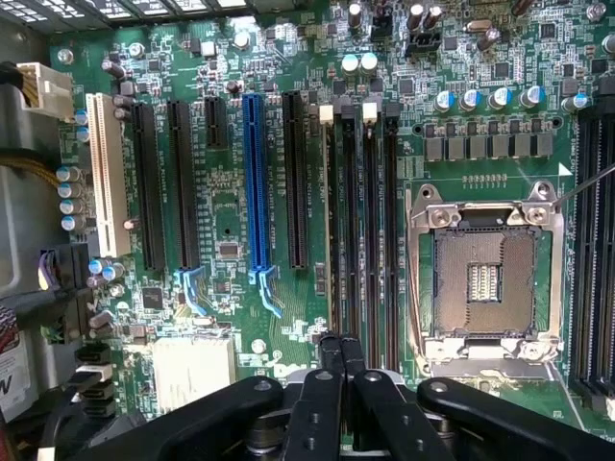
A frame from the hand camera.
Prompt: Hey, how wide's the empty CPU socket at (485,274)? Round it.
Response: 5 centimetres

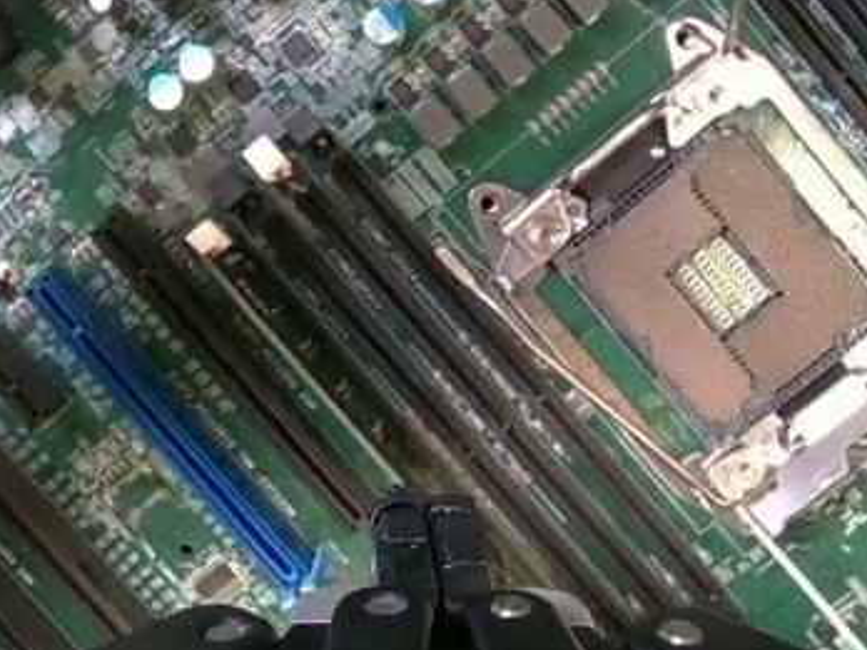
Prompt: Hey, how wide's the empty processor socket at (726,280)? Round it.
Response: 5 centimetres

